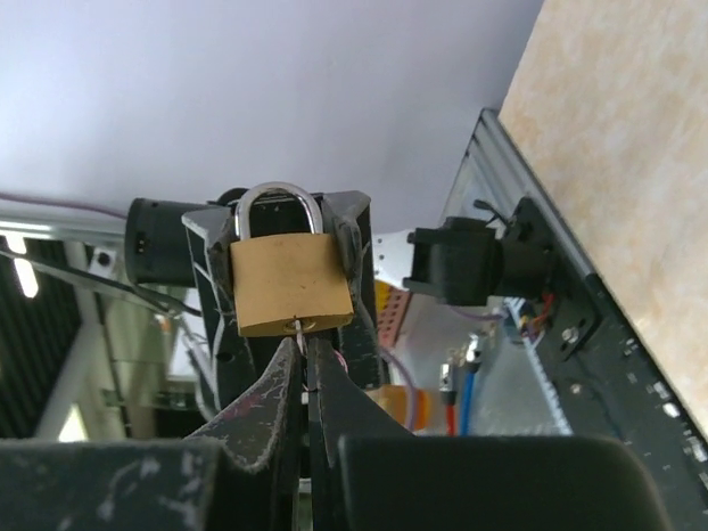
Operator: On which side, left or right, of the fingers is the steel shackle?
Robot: Left
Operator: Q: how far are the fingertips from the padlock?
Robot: 1.8 centimetres
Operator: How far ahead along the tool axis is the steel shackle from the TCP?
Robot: 6.0 centimetres
